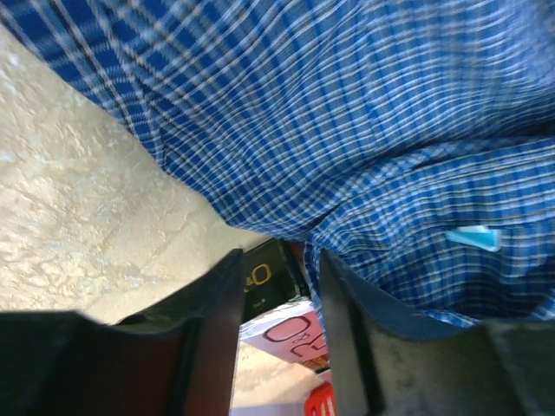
Ranking the cloth at (347, 113) and the spot at pixel (434, 221) by distance from the camera, which comes out farther? Use a full sentence.
Of the cloth at (347, 113) and the spot at pixel (434, 221), the camera is farther from the spot at pixel (434, 221).
Which of the spot at pixel (133, 146) and the spot at pixel (341, 309) is the camera farther from? Use a full sentence.
From the camera's viewpoint, the farther of the spot at pixel (133, 146) and the spot at pixel (341, 309) is the spot at pixel (133, 146).
Determine whether the small light-blue tag at (473, 236) is positioned at a distance of less than 8 inches from the camera. Reply YES or NO.
YES
What depth does the camera see the spot at pixel (316, 178) at? Use a full sentence.
Along the camera's viewing axis, the spot at pixel (316, 178) is 5.8 inches out.
Can you estimate how far the small light-blue tag at (473, 236) is from the cloth at (347, 113)? Use a full sentence.
The 3D distance between the cloth at (347, 113) and the small light-blue tag at (473, 236) comes to 3.3 inches.
